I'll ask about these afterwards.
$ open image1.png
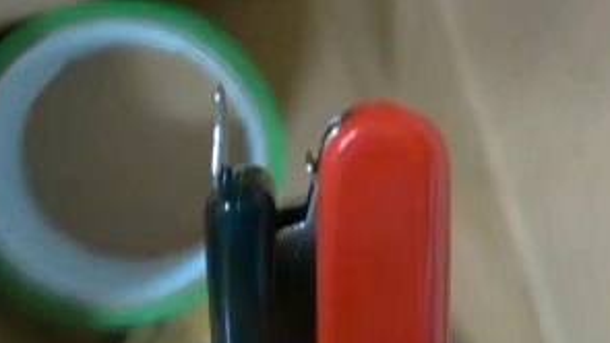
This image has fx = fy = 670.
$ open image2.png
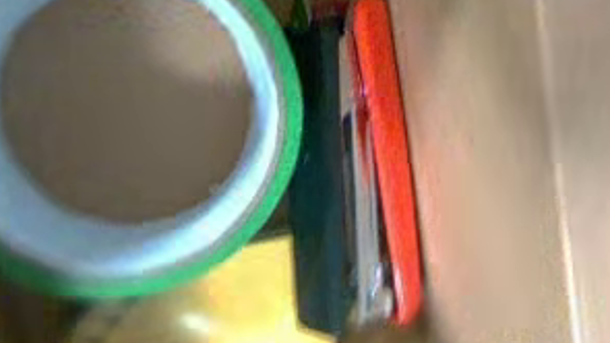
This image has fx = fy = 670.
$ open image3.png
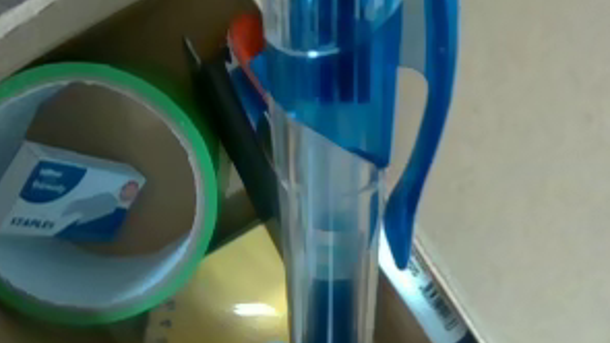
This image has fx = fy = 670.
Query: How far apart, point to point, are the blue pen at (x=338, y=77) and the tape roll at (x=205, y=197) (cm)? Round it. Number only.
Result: 16
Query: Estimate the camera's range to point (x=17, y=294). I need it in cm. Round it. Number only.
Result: 23
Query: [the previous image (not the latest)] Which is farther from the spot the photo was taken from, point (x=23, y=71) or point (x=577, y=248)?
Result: point (x=23, y=71)
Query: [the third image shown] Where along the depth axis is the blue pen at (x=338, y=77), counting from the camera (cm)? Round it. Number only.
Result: 7
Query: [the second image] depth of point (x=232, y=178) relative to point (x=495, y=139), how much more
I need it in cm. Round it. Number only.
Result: 6
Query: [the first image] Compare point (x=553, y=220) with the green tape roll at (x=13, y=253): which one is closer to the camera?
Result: point (x=553, y=220)
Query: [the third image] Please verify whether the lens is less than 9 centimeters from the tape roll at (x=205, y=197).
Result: no
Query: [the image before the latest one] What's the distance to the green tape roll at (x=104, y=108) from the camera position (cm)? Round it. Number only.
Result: 21
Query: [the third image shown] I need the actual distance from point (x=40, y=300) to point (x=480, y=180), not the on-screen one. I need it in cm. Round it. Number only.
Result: 15
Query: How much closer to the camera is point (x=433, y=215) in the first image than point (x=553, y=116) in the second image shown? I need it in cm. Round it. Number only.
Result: 5
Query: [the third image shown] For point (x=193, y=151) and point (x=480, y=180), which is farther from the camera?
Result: point (x=193, y=151)
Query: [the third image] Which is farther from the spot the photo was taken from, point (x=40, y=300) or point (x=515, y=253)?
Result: point (x=40, y=300)
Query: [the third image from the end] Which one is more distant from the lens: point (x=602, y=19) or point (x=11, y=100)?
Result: point (x=11, y=100)
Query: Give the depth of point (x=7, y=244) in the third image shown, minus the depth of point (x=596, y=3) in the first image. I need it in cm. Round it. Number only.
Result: 8
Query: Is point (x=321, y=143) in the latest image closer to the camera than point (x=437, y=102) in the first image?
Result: yes
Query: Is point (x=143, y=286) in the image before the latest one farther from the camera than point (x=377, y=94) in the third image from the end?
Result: no
